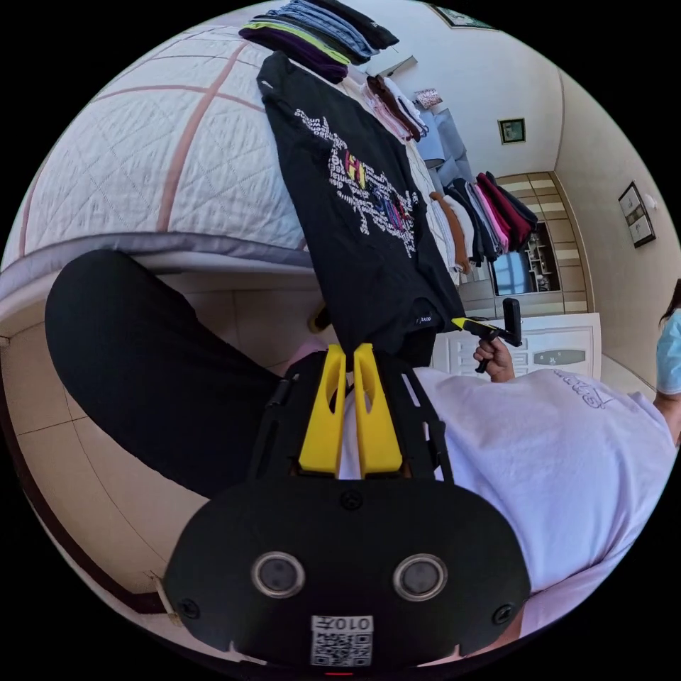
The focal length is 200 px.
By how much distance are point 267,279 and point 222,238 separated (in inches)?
29.11

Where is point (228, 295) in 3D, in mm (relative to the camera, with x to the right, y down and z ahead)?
(-501, -223, 753)

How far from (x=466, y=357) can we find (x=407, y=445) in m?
3.03

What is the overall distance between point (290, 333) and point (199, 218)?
844 mm

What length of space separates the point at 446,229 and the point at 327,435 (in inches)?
43.47

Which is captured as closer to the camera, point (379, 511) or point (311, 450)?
point (379, 511)

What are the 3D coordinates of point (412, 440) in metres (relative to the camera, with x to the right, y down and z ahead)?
(0.026, 0.035, 0.068)

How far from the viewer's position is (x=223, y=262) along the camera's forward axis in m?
0.24

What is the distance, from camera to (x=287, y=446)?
0.217ft

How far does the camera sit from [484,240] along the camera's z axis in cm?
71.7

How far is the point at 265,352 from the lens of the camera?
0.89 metres

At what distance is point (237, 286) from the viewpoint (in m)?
0.78

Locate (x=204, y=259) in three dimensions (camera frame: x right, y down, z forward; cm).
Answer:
(-19.5, -12.3, 22.1)

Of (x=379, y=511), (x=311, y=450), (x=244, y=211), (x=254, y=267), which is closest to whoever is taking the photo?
(x=379, y=511)

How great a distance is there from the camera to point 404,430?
0.235 ft

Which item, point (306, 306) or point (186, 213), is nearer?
point (186, 213)

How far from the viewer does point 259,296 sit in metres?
0.87

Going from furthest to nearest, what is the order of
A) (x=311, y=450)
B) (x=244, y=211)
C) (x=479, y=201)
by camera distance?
1. (x=479, y=201)
2. (x=244, y=211)
3. (x=311, y=450)

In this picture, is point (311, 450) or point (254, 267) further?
point (254, 267)

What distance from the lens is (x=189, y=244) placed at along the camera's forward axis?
0.599ft

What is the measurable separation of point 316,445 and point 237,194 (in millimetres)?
266

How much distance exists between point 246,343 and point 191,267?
64.7 cm

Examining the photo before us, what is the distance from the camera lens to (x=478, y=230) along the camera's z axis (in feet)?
2.35
